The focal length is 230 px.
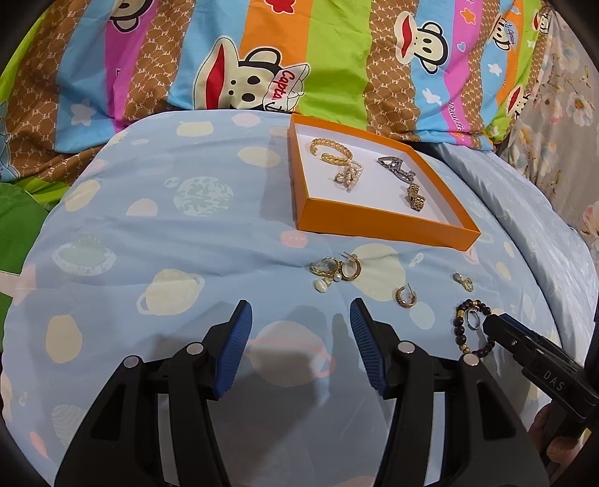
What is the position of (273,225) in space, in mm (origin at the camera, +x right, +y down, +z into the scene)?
(-19, -14, 176)

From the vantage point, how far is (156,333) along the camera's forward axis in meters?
0.104

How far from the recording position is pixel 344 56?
35.4 centimetres

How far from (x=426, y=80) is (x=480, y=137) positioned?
355 mm

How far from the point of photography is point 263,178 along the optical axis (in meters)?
0.214

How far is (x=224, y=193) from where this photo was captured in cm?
18.8

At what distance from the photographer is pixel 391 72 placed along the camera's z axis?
40.2cm

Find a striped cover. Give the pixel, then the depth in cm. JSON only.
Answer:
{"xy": [337, 56], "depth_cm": 35.2}

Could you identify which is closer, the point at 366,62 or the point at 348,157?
the point at 348,157

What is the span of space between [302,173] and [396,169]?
186 mm

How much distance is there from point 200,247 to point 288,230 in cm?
6.7

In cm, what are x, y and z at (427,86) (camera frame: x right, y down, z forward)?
(33.7, -41.3, 43.2)

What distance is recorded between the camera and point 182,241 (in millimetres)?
147

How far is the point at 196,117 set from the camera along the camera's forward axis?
0.946 feet

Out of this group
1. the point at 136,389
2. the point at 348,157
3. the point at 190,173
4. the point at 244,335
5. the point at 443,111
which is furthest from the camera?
the point at 443,111

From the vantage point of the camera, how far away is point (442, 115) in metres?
0.462

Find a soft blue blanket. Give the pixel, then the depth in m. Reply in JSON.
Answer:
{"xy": [157, 232], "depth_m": 0.146}

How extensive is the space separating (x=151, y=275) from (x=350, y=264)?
139mm

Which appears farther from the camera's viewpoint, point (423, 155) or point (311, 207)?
point (423, 155)

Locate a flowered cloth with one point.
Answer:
[562,124]
